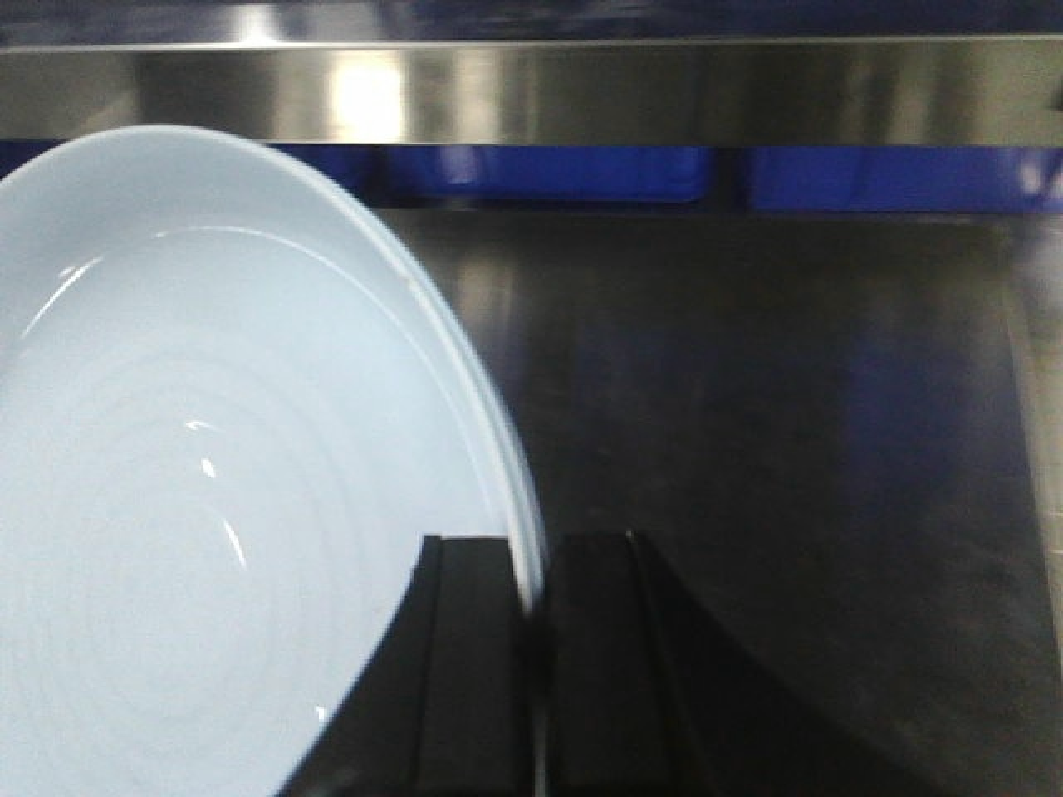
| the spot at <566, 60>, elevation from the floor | 4.0 inches. |
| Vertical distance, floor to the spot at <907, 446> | 0.0 inches. |
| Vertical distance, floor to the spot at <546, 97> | 3.3 inches. |
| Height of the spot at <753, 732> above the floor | 9.5 inches. |
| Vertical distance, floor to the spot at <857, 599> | 0.0 inches. |
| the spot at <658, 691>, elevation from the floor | 9.2 inches. |
